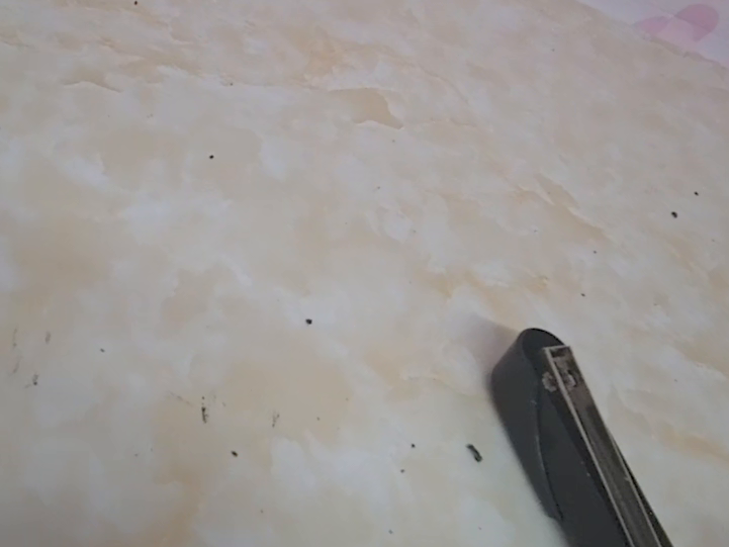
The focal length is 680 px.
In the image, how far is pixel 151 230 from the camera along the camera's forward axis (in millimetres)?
272

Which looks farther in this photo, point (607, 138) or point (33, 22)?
point (607, 138)

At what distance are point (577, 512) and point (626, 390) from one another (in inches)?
3.37

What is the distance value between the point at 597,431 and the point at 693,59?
401mm

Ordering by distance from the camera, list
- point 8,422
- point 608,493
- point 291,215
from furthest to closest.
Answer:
1. point 291,215
2. point 608,493
3. point 8,422

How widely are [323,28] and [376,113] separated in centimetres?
6.7

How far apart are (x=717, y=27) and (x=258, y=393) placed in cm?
52.1

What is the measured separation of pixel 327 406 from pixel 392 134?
0.16 m

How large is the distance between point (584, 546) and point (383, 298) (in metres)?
0.12

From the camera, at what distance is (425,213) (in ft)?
1.13

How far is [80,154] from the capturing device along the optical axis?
279mm

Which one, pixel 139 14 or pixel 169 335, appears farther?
pixel 139 14

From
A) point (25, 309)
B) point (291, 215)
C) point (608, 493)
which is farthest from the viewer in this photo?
point (291, 215)

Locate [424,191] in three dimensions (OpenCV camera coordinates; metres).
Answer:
(0.027, -0.038, 0.355)

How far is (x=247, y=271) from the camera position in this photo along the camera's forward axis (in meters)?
0.28

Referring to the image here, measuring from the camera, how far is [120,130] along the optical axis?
0.30 metres

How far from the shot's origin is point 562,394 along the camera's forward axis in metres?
0.27

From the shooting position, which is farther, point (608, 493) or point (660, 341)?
point (660, 341)

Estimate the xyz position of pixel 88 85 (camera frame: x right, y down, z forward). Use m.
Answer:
(-0.131, -0.082, 0.304)

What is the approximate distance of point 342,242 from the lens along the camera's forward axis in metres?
0.31

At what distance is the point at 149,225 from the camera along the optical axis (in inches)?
10.72

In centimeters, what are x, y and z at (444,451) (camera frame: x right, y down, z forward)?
(2.8, 6.5, 27.0)

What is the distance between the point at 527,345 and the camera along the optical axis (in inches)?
11.23
